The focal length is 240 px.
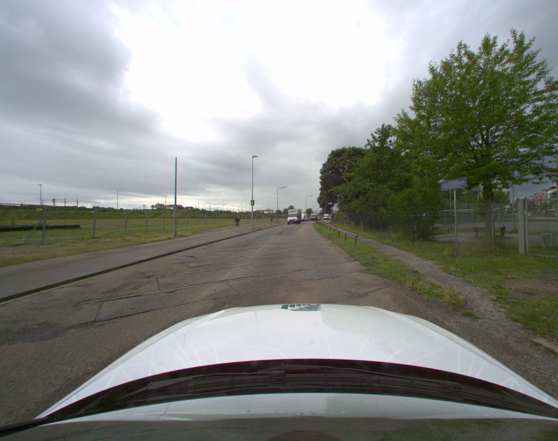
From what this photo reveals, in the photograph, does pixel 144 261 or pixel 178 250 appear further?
pixel 178 250

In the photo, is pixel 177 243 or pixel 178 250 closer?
pixel 178 250

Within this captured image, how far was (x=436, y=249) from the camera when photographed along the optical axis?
9.61 metres

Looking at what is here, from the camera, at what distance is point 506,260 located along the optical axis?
706 cm

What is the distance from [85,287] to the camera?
568 centimetres

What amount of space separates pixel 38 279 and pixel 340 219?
98.5 ft

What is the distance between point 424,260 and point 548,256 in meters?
4.36

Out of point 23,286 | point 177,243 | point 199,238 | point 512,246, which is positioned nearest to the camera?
point 23,286

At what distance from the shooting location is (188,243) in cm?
1392

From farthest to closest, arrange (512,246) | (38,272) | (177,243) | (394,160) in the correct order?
(394,160) > (177,243) > (512,246) > (38,272)

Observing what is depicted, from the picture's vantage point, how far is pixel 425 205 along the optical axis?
13.8m

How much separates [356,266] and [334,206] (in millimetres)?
39134

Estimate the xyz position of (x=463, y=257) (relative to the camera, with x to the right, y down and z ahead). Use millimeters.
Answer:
(6059, 1193, 7463)

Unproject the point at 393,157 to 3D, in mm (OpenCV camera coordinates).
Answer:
(12546, -6804, 25301)

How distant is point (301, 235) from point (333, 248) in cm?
762

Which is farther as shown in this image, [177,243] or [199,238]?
[199,238]

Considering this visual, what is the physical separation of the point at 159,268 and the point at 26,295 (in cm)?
278

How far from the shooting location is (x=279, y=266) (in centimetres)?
724

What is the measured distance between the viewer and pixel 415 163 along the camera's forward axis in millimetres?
13828

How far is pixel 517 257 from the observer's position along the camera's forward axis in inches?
301

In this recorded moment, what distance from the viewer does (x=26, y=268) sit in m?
7.53

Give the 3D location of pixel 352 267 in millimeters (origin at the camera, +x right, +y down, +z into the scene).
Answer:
(2169, 1339, 6919)

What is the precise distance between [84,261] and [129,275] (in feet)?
9.60
